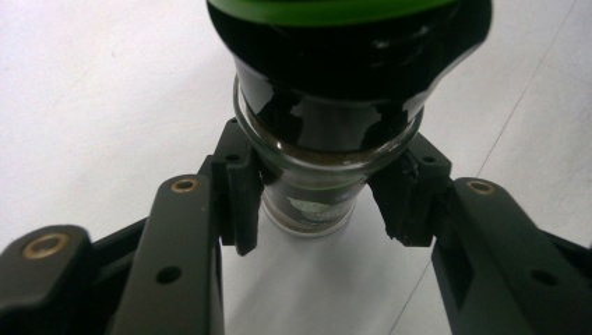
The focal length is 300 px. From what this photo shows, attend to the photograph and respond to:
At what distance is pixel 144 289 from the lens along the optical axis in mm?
34

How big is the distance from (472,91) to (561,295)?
6.18 inches

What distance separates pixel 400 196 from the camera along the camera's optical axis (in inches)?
2.62

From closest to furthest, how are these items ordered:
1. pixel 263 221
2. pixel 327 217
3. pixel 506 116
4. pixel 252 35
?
pixel 252 35 → pixel 327 217 → pixel 263 221 → pixel 506 116

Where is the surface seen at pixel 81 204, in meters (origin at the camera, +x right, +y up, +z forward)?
(-0.097, -0.017, 0.136)

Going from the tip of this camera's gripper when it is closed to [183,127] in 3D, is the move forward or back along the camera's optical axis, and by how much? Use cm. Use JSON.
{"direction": "forward", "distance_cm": 4.4}

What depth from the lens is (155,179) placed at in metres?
0.14

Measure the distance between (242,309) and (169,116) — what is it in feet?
0.33

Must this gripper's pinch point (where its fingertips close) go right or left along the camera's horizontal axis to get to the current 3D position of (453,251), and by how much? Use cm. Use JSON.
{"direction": "right", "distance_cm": 2.2}

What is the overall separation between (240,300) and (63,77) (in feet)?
0.49

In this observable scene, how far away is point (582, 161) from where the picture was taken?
0.15m

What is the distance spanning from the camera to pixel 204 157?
14.6cm

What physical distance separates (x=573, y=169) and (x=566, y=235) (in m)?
0.04

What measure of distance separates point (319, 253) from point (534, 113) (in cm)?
13.6

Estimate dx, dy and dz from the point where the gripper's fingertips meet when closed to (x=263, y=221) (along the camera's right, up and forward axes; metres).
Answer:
(-0.019, -0.028, 0.027)

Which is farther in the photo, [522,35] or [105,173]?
[522,35]

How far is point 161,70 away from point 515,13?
0.22 metres

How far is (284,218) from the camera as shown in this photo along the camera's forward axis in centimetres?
10.2

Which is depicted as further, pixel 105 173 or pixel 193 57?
pixel 193 57

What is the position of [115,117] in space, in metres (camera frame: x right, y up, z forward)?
(-0.092, 0.025, 0.153)

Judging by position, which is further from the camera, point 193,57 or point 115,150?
point 193,57

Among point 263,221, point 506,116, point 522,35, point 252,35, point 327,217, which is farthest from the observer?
point 522,35

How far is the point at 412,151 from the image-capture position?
0.07m

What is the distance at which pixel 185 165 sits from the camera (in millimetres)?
144

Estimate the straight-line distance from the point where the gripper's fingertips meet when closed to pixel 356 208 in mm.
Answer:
44

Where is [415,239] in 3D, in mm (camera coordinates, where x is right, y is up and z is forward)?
(26, -16, 66)

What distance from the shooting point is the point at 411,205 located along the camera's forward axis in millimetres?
63
